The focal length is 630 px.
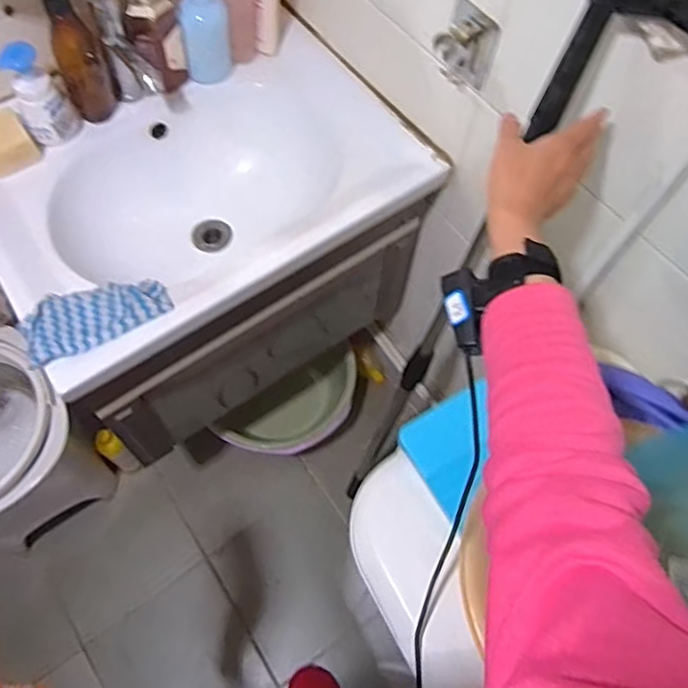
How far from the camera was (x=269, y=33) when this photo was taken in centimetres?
99.0

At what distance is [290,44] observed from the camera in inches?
40.06

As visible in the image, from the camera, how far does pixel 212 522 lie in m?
1.523

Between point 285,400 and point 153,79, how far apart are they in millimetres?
894

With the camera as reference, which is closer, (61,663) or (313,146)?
(313,146)

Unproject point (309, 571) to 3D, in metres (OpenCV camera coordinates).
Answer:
(-0.080, 0.513, 1.483)

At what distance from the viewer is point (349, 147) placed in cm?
94.0

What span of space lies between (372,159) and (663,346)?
46.1 cm

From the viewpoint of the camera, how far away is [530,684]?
26.7cm

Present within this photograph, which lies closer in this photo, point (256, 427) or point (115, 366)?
point (115, 366)

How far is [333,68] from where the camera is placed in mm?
1014

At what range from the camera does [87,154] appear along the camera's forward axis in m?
0.942

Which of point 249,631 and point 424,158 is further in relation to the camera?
point 249,631

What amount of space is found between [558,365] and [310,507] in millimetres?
1173

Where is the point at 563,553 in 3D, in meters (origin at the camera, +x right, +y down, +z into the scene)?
(0.104, 0.099, 0.317)

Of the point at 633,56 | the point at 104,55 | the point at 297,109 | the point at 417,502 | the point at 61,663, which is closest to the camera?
the point at 633,56

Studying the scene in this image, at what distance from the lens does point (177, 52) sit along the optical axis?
3.002ft

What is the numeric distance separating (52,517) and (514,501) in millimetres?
1354

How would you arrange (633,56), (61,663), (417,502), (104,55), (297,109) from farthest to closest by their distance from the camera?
(61,663), (297,109), (104,55), (417,502), (633,56)

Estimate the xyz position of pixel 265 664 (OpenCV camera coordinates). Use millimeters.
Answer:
(-171, 684, 1414)

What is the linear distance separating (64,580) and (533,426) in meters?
1.370

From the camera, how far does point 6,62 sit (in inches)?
31.07

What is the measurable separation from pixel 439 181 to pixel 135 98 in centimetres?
50.4
